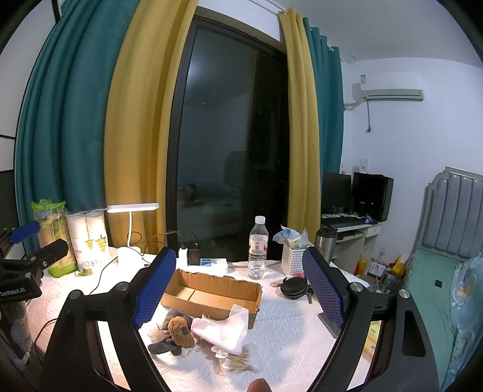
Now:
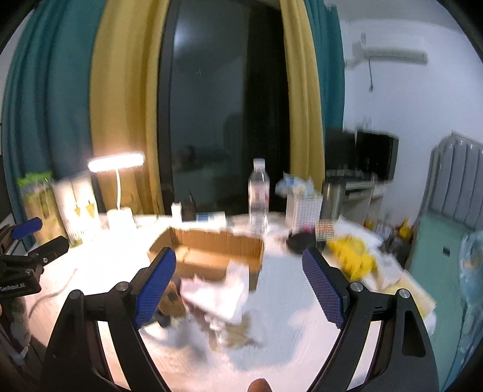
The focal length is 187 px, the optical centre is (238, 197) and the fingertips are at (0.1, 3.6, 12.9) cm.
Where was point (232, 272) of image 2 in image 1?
[235, 313]
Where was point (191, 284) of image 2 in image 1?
[199, 321]
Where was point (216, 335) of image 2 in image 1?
[220, 362]
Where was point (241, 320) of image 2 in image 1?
[241, 351]
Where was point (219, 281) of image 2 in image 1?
[223, 320]
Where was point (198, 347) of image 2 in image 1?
[204, 371]
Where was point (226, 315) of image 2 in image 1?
[229, 347]
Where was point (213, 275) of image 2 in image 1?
[218, 316]
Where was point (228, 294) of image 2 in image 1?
[231, 331]
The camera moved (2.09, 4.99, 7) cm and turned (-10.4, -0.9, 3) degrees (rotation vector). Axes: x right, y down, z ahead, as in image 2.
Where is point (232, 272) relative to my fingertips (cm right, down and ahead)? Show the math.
In image 1: (235, 313)
Lens distortion: large, but it has little effect on this depth
Without the rotation = (235, 313) rotated by (10.4, 0.9, -3) degrees = (243, 270)
Parallax in x = 243 − 232 = 11 px
Pixels from centre = 243 − 238 = 5 px
Depth = (focal length × move right − pixels from centre × move ahead) ÷ parallax = (187 × 2.09 − 5 × 7) ÷ 11 = (390.83 − 35) ÷ 11 = 355.83 ÷ 11 = 32.3 cm
Right of the camera ≈ -1.1 cm
Down from the camera ≈ 13.8 cm
From the fingertips = (right, down, depth) − fingertips = (-1.1, 13.8, 32.3) − (0.1, 3.6, 12.9) = (-1.2, 10.2, 19.4) cm
Would the fingertips close on that exact spot? no
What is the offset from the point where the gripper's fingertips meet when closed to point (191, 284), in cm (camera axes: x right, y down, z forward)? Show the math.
In image 1: (199, 321)
Lens distortion: large, but it has little effect on this depth
Without the rotation = (199, 321) rotated by (10.4, 0.9, -3) degrees = (211, 278)
Parallax in x = 211 − 191 = 20 px
Pixels from centre = 211 − 238 = -27 px
Depth = (focal length × move right − pixels from centre × move ahead) ÷ parallax = (187 × 2.09 − (-27) × 7) ÷ 20 = (390.83 − (-189)) ÷ 20 = 579.83 ÷ 20 = 29.0 cm
Right of the camera ≈ -8.2 cm
Down from the camera ≈ 15.1 cm
From the fingertips = (right, down, depth) − fingertips = (-8.2, 15.1, 29.0) − (0.1, 3.6, 12.9) = (-8.3, 11.5, 16.1) cm
Would the fingertips close on that exact spot? no
